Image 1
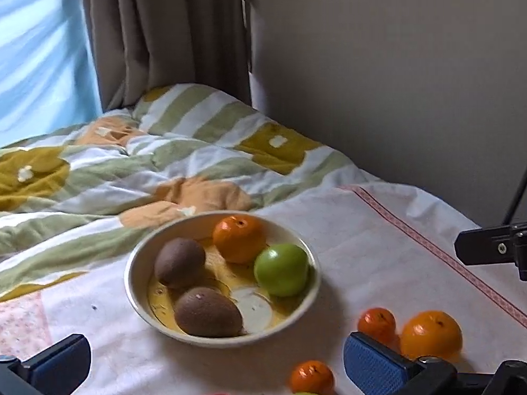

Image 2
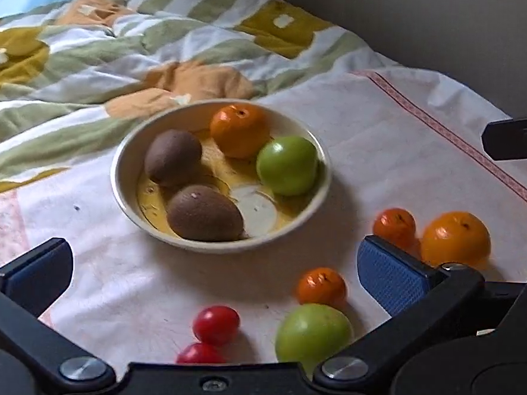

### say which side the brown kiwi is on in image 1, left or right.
Left.

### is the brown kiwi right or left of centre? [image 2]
Left.

